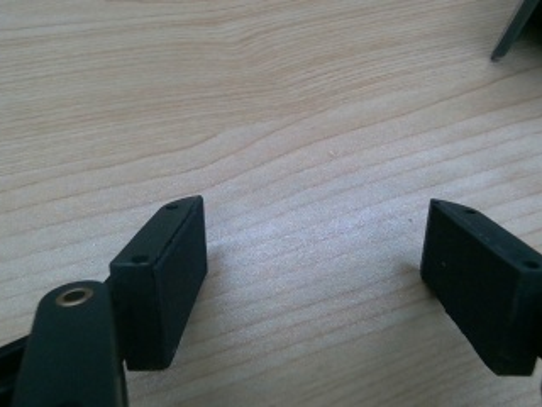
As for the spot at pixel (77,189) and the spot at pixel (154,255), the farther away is the spot at pixel (77,189).
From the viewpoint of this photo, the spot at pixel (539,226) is 11.7 centimetres away.
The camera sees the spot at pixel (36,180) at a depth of 12.6 centimetres.
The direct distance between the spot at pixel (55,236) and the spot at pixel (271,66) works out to 10.2 centimetres.
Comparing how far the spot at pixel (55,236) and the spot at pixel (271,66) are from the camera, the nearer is the spot at pixel (55,236).
